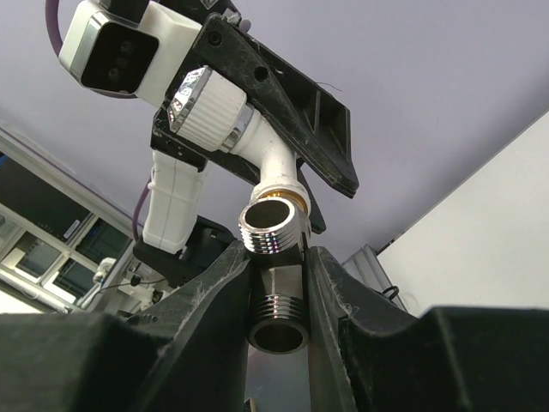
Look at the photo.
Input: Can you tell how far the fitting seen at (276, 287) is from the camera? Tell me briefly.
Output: Measured from the camera, the fitting seen at (276, 287) is 12 centimetres away.
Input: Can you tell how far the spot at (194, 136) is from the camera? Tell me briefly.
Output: Measured from the camera, the spot at (194, 136) is 19 centimetres away.
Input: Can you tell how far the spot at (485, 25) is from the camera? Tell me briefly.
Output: Measured from the camera, the spot at (485, 25) is 65 centimetres away.
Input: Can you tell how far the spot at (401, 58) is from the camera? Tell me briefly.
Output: Measured from the camera, the spot at (401, 58) is 67 centimetres away.
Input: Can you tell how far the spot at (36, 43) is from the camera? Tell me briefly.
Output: Measured from the camera, the spot at (36, 43) is 60 centimetres away.
